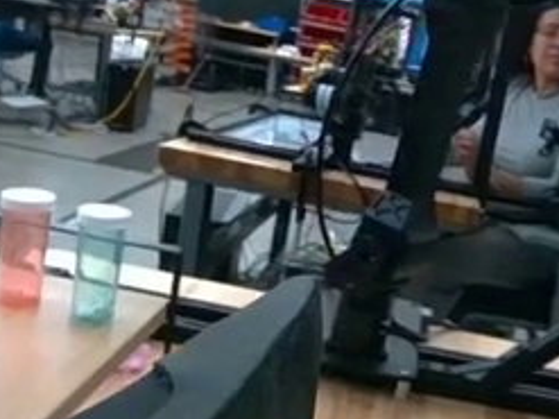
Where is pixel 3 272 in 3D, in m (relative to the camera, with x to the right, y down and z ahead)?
(-0.149, 0.035, 0.444)

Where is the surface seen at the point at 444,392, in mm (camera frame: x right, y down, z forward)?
(165, 183, 721)

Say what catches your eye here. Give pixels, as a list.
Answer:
- seated person (544,114)

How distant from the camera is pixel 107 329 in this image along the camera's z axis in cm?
42.9

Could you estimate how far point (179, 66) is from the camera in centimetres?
535.6

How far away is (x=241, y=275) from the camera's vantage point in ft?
7.500

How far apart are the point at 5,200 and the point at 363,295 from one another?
1.269 ft

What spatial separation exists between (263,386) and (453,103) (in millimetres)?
624

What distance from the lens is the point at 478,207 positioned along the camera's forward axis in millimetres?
1679

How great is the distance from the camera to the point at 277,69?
522.3 cm

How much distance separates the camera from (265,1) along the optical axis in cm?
514.6

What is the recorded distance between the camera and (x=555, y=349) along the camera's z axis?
70.1 cm

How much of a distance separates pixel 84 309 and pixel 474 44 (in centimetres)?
41.0

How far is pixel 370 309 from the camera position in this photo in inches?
28.74
